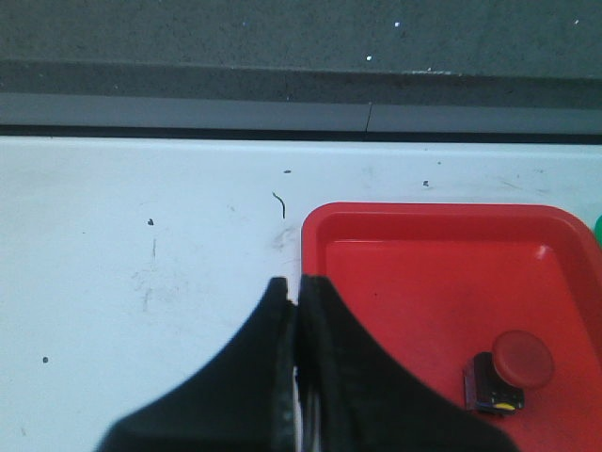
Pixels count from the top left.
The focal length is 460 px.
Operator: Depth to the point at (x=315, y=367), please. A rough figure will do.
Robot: About 9 cm.
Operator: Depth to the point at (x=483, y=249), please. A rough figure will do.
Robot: About 43 cm.
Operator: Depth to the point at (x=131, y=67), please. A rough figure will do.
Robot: About 44 cm.
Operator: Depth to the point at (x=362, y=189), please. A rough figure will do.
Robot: About 48 cm.
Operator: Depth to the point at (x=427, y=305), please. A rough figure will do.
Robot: About 40 cm.
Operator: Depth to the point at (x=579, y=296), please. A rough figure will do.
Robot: About 39 cm.
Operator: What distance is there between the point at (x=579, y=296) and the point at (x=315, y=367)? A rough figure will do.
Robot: About 39 cm.
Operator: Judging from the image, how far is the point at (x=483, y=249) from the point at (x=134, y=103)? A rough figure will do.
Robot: About 37 cm.
